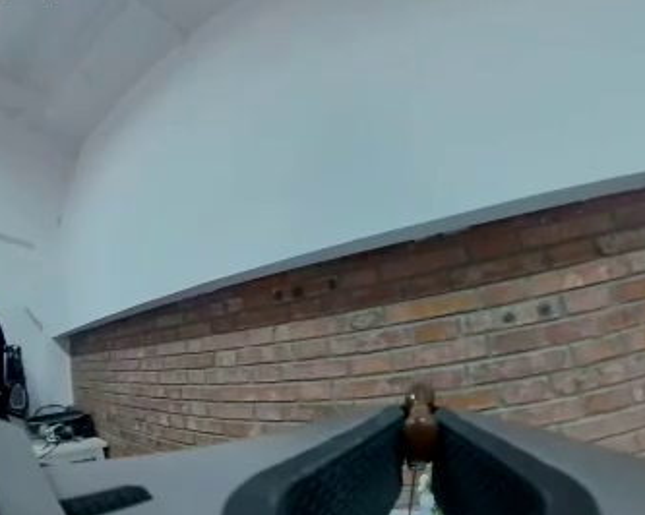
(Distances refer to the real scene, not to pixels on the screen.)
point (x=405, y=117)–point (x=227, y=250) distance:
23.8in
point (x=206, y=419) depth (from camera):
39.8in
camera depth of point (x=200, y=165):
42.2in
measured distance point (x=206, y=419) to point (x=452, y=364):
35.8in
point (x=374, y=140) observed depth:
26.6in
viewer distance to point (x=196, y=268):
37.2in
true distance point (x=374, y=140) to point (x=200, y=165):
27.4in
